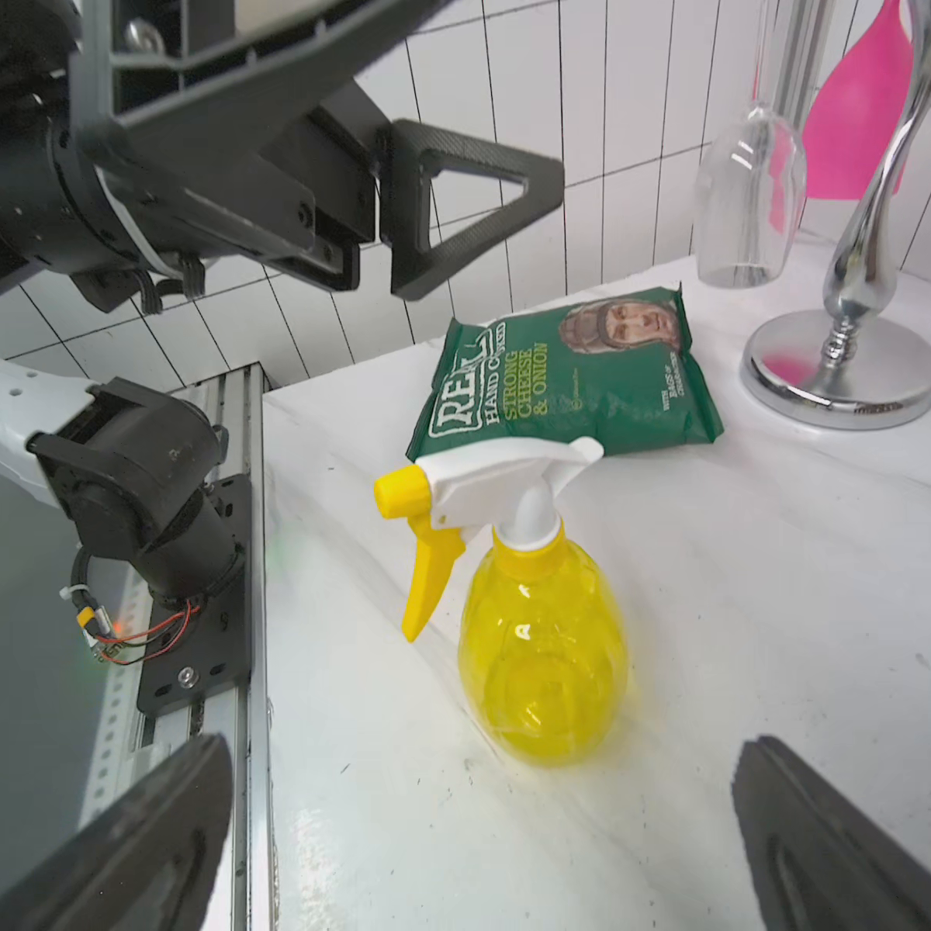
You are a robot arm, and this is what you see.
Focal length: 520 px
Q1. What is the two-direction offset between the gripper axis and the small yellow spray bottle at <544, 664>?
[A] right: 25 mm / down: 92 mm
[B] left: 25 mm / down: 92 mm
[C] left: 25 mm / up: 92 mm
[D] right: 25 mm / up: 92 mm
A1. A

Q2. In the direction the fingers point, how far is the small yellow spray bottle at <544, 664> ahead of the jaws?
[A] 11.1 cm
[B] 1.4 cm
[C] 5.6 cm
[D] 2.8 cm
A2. A

